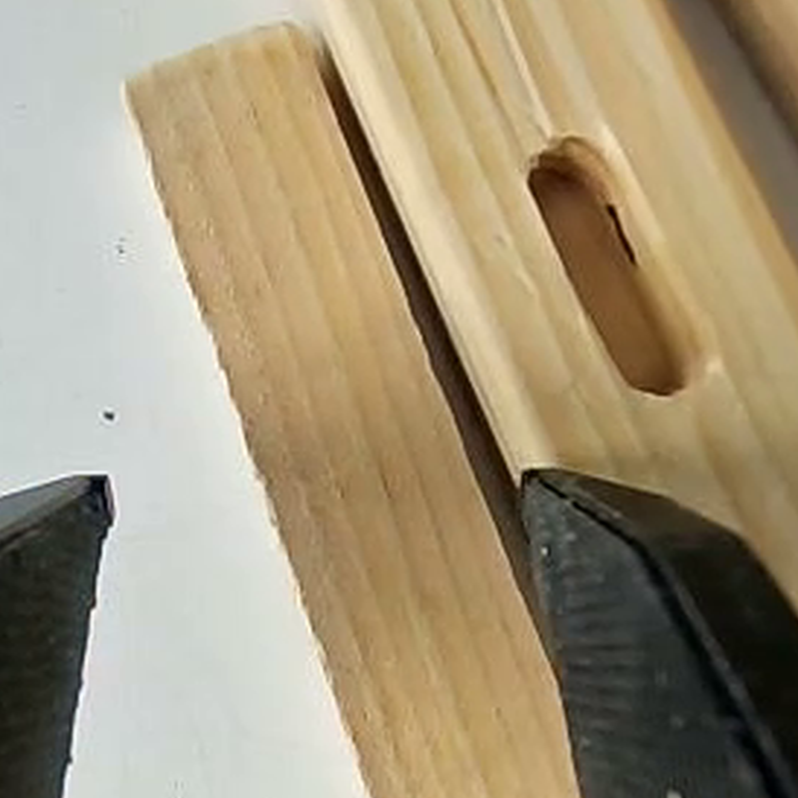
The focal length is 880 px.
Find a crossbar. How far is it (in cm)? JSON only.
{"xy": [345, 560], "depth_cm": 10.9}
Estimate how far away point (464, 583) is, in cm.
10.8
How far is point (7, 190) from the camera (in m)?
0.132
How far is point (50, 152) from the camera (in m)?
0.133
